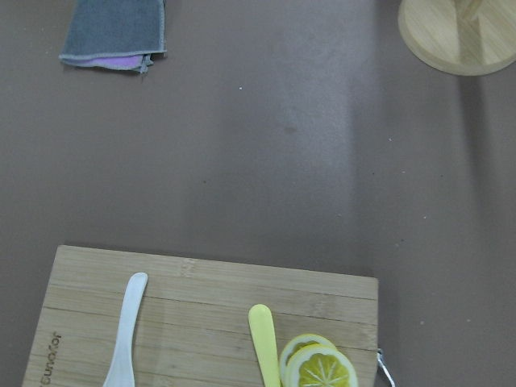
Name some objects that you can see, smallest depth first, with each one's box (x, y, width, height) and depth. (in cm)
lemon slice: [285, 344, 73, 43]; 32.2 cm
lemon slice: [279, 334, 57, 52]; 33.7 cm
white plastic spoon: [103, 273, 45, 114]; 34.1 cm
yellow plastic utensil: [248, 304, 33, 83]; 34.6 cm
wooden cutting board: [23, 246, 354, 141]; 35.6 cm
round wooden stand: [398, 0, 118, 76]; 42.6 cm
gray cloth: [60, 0, 105, 72]; 47.8 cm

